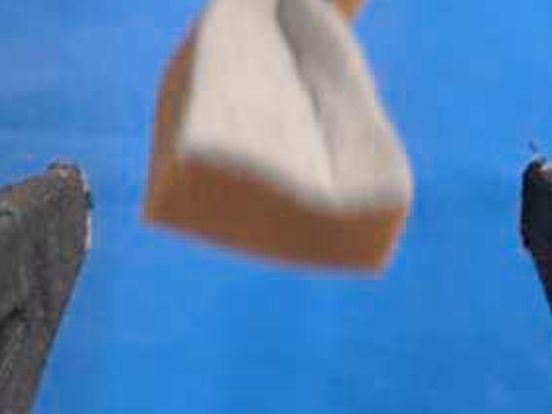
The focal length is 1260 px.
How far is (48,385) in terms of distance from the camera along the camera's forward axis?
1.249 feet

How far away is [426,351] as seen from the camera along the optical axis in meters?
0.384

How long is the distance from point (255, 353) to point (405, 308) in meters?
0.049

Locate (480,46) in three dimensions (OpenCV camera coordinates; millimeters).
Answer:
(73, -58, 447)

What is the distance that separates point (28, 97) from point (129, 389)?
0.118 metres

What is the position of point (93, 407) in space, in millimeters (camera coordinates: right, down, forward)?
(-54, 59, 377)

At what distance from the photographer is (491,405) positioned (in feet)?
1.228

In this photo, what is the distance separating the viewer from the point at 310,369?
0.382 m

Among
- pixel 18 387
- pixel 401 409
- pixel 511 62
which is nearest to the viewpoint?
pixel 18 387

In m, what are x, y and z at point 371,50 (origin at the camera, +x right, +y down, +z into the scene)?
(0.034, -0.056, 0.447)

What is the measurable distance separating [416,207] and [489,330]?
49 millimetres

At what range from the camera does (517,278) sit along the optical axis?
15.61 inches

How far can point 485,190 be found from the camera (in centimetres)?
41.4

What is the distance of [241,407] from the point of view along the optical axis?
1.232 ft

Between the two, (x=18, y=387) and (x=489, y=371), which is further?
(x=489, y=371)

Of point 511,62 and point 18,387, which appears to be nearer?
point 18,387

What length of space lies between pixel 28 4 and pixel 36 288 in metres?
0.332

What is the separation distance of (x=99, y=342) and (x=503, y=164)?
0.476 feet

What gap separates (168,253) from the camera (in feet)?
1.325

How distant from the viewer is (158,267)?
0.402 m

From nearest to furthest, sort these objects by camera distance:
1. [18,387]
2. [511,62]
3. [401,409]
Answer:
[18,387] → [401,409] → [511,62]

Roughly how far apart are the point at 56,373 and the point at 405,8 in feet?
0.602

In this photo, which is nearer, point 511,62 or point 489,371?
point 489,371
